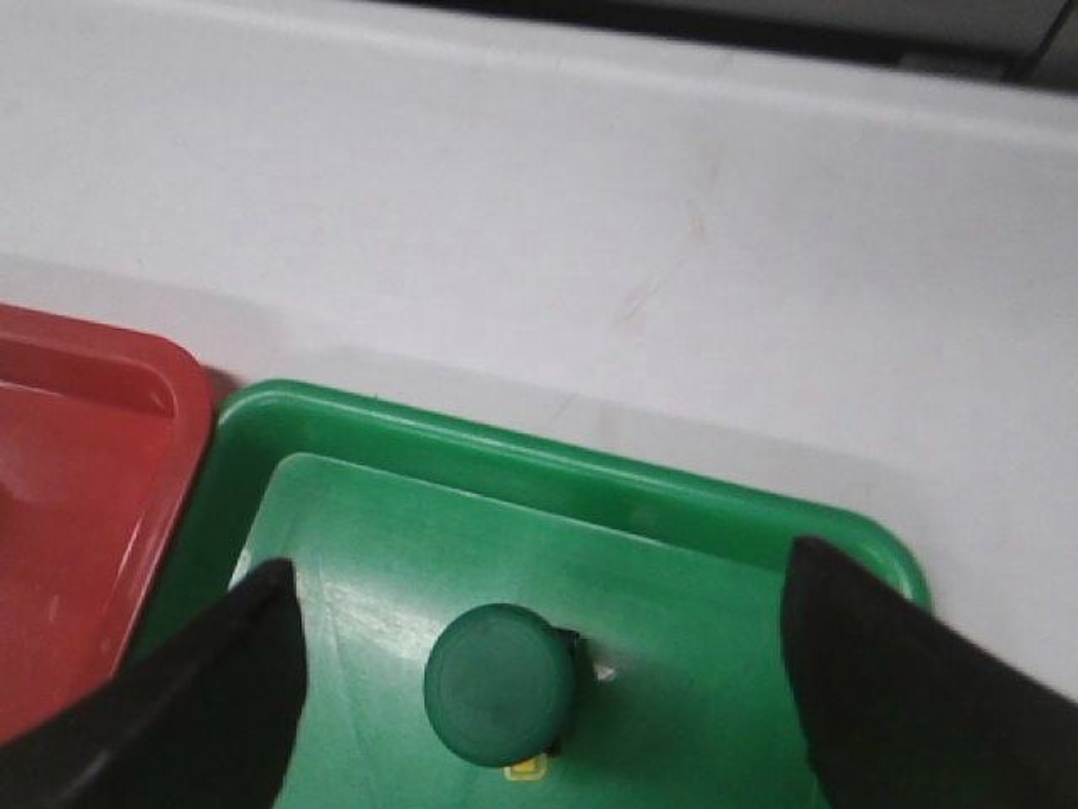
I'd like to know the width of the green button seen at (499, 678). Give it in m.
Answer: 0.039
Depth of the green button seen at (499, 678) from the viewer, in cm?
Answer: 21.0
